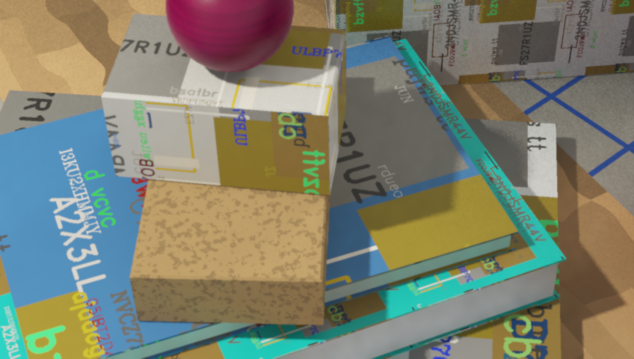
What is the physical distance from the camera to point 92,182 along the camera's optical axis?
0.497m

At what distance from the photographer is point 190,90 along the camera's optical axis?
436mm

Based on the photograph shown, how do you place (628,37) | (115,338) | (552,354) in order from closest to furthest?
(115,338) < (552,354) < (628,37)

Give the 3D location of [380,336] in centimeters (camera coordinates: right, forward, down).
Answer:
(2.3, 46.8, 5.7)

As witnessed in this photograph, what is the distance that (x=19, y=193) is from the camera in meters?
0.493

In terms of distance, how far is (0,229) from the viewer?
480 mm

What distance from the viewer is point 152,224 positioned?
1.466 feet

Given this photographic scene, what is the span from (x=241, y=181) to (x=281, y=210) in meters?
0.018

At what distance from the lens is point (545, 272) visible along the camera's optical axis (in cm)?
48.2

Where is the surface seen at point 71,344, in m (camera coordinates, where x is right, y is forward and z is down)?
(-0.084, 0.442, 0.056)

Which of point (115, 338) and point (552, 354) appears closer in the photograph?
point (115, 338)

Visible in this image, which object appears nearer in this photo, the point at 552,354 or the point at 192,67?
the point at 192,67

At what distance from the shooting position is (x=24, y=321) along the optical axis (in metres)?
0.449

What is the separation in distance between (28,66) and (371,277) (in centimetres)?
24.0

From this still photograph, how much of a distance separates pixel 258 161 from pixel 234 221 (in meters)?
0.022

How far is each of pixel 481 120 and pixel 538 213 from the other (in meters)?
0.059

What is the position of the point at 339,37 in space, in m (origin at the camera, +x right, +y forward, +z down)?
(0.008, 0.454, -0.050)

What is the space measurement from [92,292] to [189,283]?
0.046m

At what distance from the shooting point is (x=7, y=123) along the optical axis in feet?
1.869

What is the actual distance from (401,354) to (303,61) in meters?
0.115

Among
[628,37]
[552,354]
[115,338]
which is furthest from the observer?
[628,37]

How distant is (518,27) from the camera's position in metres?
0.582
